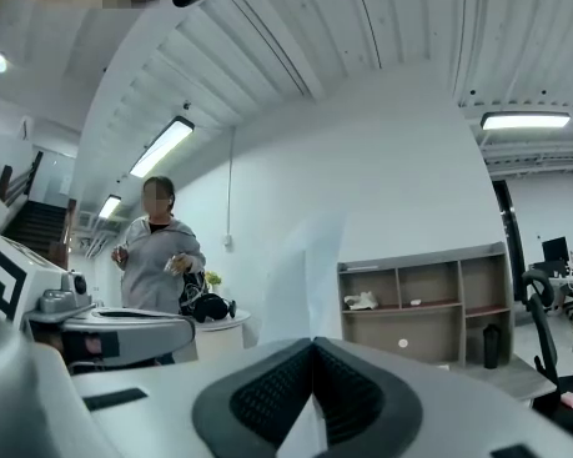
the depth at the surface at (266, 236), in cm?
about 147.2 cm

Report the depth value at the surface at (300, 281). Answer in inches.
about 4.9 in

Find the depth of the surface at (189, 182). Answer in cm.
about 232.5 cm

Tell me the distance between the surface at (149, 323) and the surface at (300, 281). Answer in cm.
about 12.3 cm

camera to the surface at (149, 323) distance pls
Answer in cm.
about 12.3 cm

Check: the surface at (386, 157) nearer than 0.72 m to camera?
no

